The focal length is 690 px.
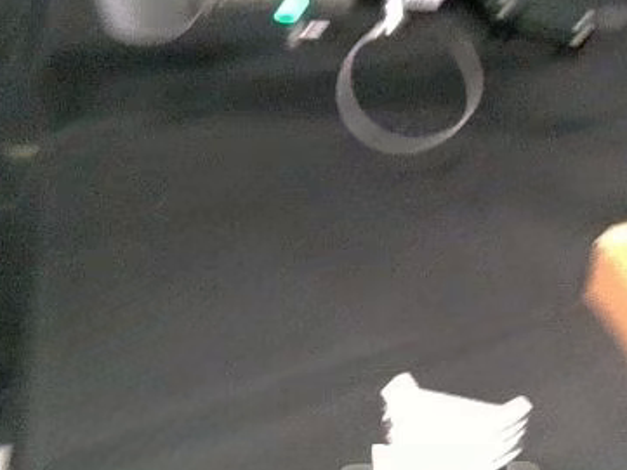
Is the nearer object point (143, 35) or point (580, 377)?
point (580, 377)

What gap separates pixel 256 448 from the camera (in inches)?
11.53

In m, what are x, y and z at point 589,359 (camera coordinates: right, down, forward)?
(0.128, 0.058, 0.305)

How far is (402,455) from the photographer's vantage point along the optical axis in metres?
0.154

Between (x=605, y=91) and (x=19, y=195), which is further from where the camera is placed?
(x=19, y=195)

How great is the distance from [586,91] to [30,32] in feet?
1.528

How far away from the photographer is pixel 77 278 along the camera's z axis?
15.04 inches

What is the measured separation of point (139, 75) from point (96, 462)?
0.323 meters

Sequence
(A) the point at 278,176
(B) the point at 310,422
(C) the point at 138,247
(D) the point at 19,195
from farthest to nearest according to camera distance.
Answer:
(D) the point at 19,195, (A) the point at 278,176, (C) the point at 138,247, (B) the point at 310,422

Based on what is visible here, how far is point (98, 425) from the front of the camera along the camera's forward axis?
31.1 cm

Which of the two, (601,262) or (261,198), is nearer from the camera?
(601,262)

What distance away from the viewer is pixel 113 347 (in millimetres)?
343

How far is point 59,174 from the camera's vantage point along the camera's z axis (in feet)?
1.488

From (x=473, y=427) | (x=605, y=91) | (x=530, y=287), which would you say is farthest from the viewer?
(x=605, y=91)

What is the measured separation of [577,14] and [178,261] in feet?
0.830

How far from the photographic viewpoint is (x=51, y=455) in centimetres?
30.3

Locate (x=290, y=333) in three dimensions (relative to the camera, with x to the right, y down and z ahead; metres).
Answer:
(-0.010, 0.048, 0.337)

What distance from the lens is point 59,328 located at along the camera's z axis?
35.7 cm

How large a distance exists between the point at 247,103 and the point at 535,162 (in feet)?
0.674

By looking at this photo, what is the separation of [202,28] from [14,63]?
16.16 inches

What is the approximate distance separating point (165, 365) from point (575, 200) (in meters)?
0.245

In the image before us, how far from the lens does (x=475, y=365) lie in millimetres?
311

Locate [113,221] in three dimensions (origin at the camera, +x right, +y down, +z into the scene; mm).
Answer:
(-115, -8, 415)
